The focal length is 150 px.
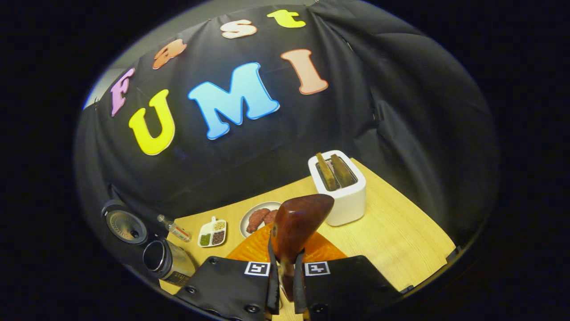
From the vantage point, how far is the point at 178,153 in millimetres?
542

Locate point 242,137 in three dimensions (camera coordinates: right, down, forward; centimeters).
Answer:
(-19.3, -13.1, 60.4)

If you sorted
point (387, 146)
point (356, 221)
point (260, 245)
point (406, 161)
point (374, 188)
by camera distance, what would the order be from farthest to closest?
1. point (387, 146)
2. point (406, 161)
3. point (374, 188)
4. point (356, 221)
5. point (260, 245)

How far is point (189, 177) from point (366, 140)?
0.98m

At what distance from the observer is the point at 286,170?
71.6 centimetres

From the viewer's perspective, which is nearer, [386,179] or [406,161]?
[406,161]

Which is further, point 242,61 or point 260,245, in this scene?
point 242,61

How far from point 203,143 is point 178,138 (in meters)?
0.14

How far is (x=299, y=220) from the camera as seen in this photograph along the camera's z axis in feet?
0.23

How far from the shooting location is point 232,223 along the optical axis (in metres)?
0.53

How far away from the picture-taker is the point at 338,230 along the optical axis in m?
0.36

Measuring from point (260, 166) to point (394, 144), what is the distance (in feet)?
2.36

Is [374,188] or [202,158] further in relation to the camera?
[202,158]

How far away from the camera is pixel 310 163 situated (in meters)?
0.47

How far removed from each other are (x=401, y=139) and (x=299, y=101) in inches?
22.64

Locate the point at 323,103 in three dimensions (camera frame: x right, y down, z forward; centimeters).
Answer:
(18.9, -34.1, 63.7)

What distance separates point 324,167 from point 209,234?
21.45 inches

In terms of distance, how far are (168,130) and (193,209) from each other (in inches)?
20.42

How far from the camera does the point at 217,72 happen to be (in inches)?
17.97

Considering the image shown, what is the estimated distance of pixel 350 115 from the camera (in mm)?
676

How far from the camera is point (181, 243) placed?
1.495ft

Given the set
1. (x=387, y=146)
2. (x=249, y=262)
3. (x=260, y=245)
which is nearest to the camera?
(x=249, y=262)

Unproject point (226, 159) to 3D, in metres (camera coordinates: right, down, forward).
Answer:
(-0.273, -0.022, 0.622)
